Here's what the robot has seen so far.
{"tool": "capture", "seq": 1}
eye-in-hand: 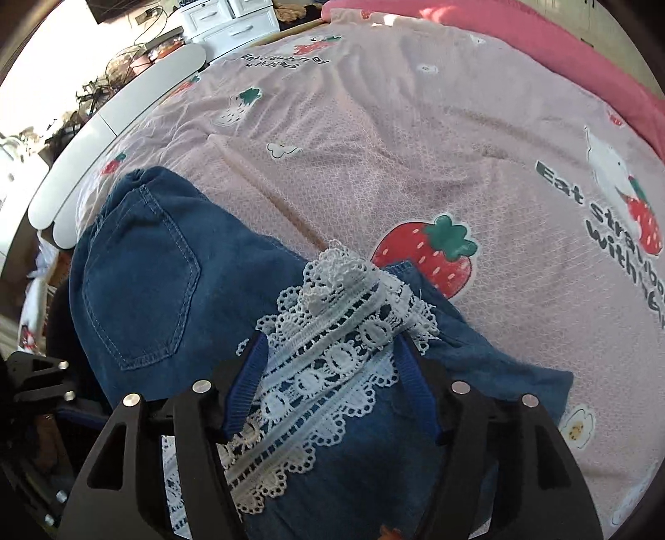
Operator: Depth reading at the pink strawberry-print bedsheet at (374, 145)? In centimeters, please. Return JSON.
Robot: {"result_cm": 18.7}
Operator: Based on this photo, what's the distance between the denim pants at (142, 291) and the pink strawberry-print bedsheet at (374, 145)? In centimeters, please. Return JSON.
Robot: {"result_cm": 20.5}
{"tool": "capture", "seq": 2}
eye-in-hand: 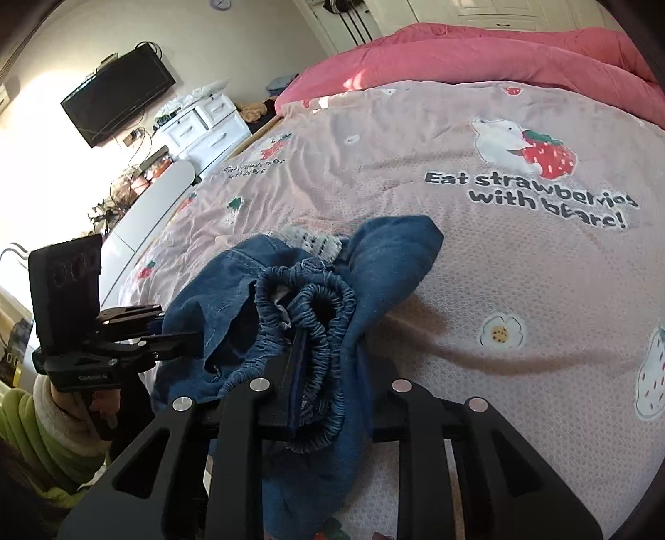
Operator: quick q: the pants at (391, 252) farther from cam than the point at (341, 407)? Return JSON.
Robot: {"result": true}
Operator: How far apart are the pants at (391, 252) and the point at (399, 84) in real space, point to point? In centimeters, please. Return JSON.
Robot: {"result_cm": 59.1}
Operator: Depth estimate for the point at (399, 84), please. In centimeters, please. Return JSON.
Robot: {"result_cm": 48.3}
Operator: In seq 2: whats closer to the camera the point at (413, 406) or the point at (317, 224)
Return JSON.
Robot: {"result": "point at (413, 406)"}
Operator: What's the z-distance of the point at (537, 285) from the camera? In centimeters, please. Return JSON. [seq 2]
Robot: {"result_cm": 14.2}
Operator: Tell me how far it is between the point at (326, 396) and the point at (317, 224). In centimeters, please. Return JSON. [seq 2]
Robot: {"result_cm": 23.4}
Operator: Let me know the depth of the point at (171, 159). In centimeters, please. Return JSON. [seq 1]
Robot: {"result_cm": 25.3}
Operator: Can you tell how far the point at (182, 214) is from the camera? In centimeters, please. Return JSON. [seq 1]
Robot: {"result_cm": 14.5}
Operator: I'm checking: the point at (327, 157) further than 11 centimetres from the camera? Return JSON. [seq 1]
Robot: {"result": true}
